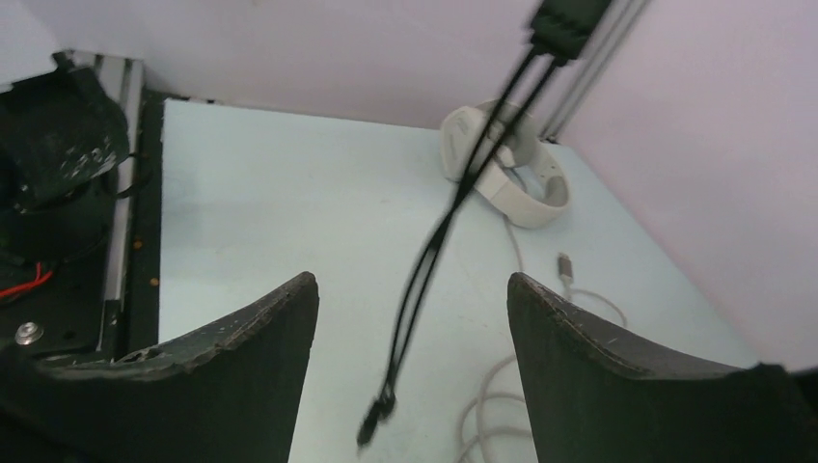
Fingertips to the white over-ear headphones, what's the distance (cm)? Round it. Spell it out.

forty-two centimetres

